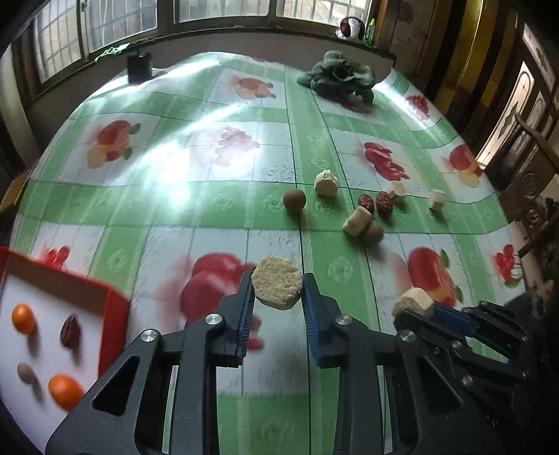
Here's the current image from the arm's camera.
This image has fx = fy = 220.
open gripper how much for the brown round fruit near (293,198)?
(A) 2 centimetres (B) 1 centimetre
(A) 2 centimetres

How far does the camera sit from the brown round fruit near (293,198)?
(A) 11 centimetres (B) 19 centimetres
(B) 19 centimetres

